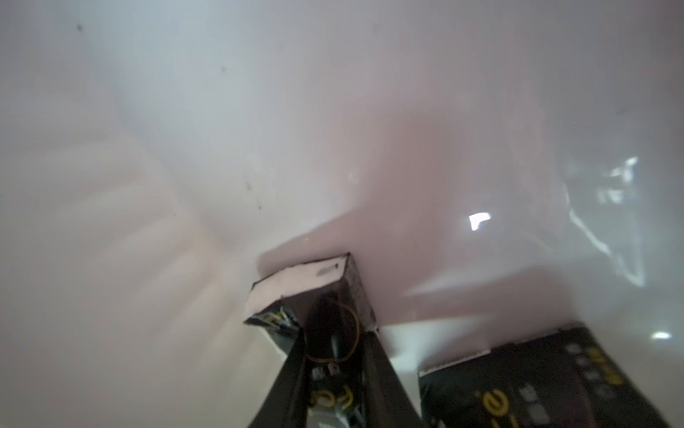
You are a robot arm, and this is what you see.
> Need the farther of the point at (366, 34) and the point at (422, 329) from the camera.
the point at (422, 329)
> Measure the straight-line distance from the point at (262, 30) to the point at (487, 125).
6.7cm
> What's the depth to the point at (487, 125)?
6.6cm
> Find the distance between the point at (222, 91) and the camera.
7.4cm
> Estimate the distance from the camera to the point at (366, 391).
7.5cm
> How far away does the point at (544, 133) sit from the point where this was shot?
6.4cm
